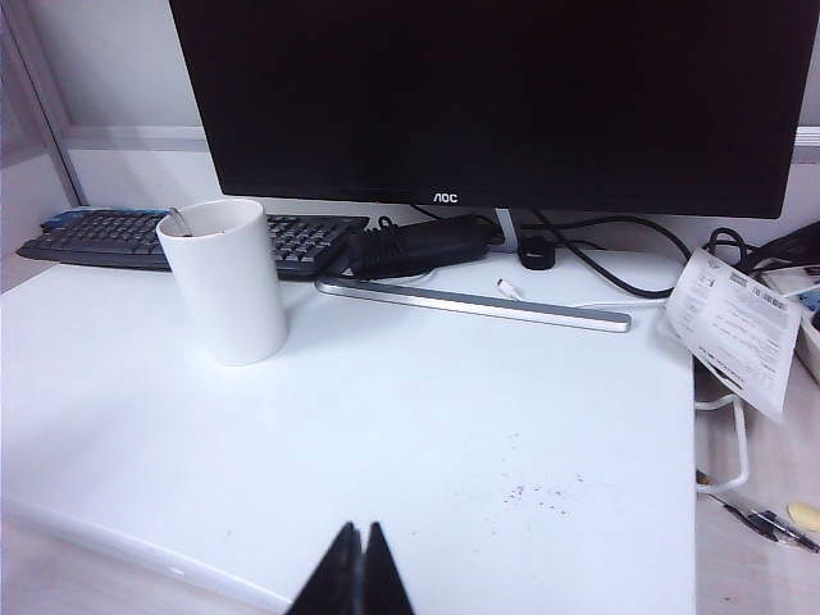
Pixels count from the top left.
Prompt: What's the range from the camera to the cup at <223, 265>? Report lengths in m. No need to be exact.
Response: It's roughly 0.45 m from the lens.

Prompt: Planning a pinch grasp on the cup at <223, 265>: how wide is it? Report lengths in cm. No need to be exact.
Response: 8 cm or so.

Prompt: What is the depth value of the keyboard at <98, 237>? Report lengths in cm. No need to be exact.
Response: Looks like 74 cm.

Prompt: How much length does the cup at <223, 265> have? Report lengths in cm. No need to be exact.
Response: It comes to about 14 cm.

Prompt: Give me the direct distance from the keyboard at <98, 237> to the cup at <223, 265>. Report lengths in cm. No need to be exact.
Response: Around 39 cm.

